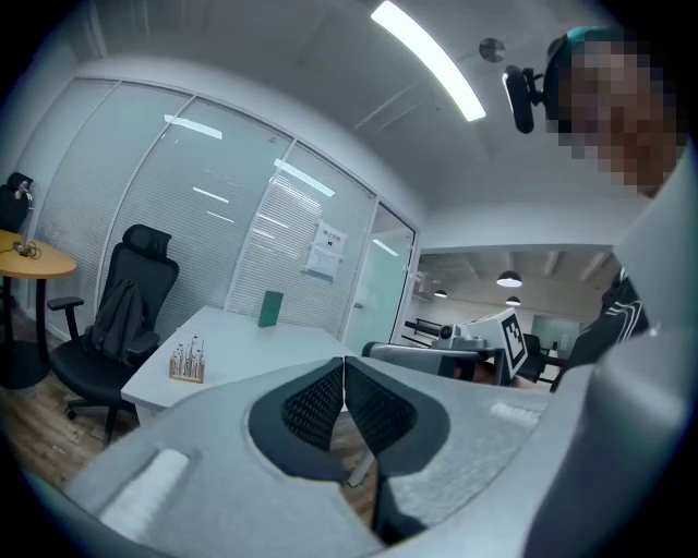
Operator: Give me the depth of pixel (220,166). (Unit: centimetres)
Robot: 98.7
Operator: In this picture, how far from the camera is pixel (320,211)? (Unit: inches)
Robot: 59.1
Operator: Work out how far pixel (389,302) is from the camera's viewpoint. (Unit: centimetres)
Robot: 214.2
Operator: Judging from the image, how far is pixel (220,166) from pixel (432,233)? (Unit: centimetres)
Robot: 274.6
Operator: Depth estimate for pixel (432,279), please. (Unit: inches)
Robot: 209.8
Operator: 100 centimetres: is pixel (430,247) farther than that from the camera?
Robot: Yes
